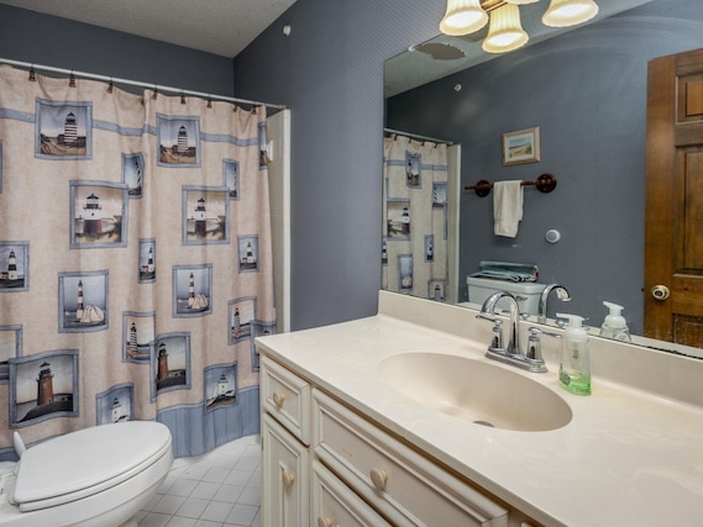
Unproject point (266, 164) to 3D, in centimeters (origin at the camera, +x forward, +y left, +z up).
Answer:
(217, 48, 55)

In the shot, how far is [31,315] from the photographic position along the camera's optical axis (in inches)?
64.2

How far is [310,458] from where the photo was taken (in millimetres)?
996

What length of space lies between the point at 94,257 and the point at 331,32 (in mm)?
1456

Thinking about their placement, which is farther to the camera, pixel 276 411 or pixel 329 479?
pixel 276 411

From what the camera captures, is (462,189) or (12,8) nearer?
(462,189)

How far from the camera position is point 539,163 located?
106 cm

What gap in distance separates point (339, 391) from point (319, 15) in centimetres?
171

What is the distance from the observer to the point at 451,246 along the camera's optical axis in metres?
1.32

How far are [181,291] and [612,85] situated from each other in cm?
188

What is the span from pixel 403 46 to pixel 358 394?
4.03 feet

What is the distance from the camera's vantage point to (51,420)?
170 cm

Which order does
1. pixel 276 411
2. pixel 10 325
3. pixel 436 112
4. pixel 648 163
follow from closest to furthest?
pixel 648 163
pixel 276 411
pixel 436 112
pixel 10 325

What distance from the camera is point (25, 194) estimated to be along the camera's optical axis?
161 cm

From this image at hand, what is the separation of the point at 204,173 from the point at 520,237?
155cm

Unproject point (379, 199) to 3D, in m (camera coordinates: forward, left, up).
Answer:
(1.55, -0.11, 0.26)

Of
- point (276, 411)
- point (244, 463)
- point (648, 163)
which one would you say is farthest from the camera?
point (244, 463)

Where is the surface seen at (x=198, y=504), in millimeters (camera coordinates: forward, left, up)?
(1733, 684, -1076)

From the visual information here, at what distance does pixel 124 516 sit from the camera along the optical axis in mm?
1263

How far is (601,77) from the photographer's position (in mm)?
927

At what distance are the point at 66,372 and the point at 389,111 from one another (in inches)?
70.0

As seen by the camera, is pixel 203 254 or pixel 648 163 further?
pixel 203 254

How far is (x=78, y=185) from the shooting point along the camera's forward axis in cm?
170
